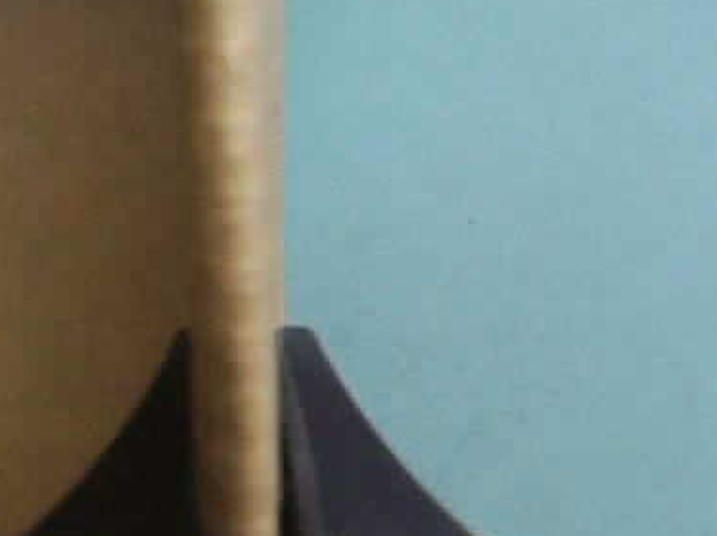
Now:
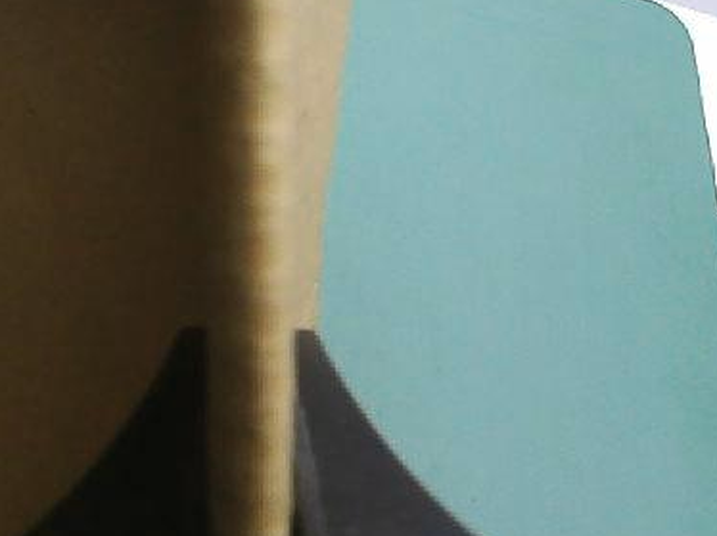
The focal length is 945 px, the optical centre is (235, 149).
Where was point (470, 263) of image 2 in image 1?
out of view
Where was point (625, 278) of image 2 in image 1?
out of view
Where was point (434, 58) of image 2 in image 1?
out of view
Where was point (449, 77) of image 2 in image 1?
out of view
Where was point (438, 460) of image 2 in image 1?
out of view
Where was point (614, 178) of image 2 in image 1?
out of view
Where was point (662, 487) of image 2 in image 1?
out of view
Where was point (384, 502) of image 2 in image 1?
on the gripper
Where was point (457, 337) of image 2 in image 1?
out of view
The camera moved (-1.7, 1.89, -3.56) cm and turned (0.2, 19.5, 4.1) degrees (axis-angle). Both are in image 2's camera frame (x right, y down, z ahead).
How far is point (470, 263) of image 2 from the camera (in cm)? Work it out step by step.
Same point in image 1: out of view, so can't triangulate
Depth ≈ 52.9 cm
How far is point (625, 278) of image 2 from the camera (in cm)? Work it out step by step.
Same point in image 1: out of view, so can't triangulate
Depth ≈ 55.5 cm
